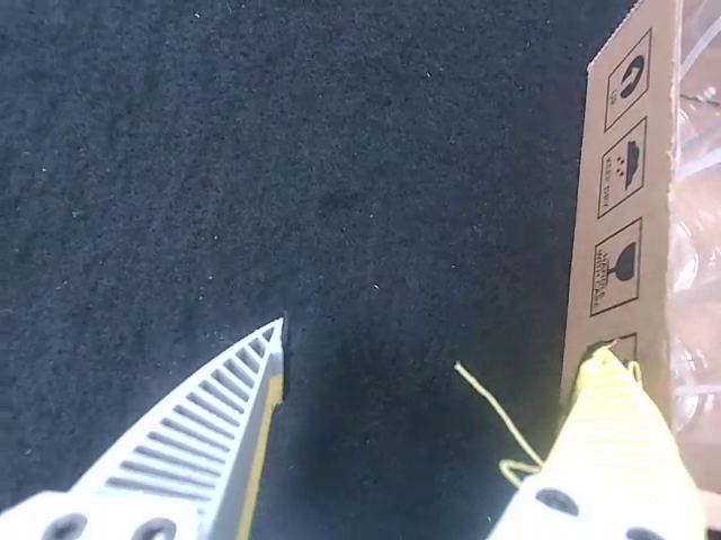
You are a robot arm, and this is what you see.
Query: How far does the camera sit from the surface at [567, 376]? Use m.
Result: 0.151 meters
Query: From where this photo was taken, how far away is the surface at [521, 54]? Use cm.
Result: 18.8 centimeters
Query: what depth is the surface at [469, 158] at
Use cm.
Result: 17.4 centimeters
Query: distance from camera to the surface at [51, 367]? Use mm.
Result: 144 millimeters
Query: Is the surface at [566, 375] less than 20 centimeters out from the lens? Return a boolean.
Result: true
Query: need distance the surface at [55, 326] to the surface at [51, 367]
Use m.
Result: 0.011 meters
